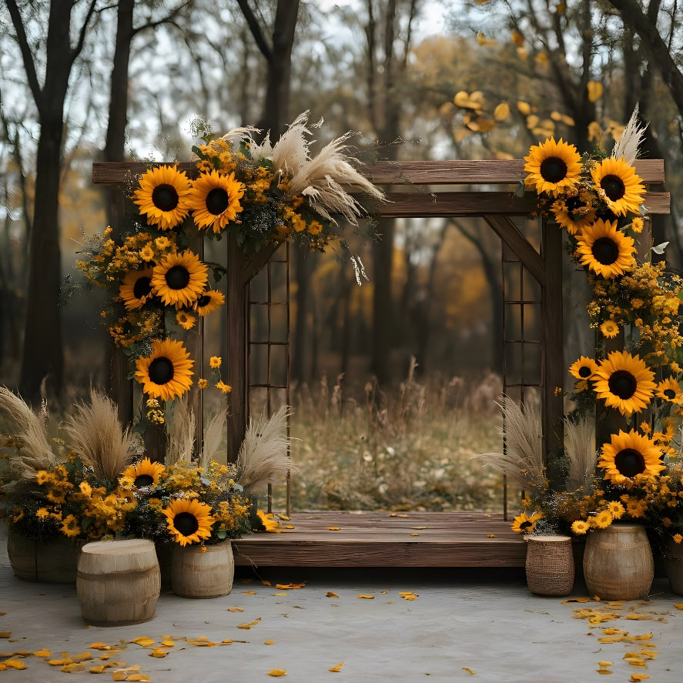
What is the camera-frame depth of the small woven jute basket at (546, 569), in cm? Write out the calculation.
Edges: (549, 535), (549, 596)
Actual size parallel to the image plane ≈ 34.3 cm
Apparent size = 596 - 535 = 61 px
Focal length ≈ 960 px
Distance = focal length * actual size / apparent size = 960 * 34.3 / 61 = 539.8 cm
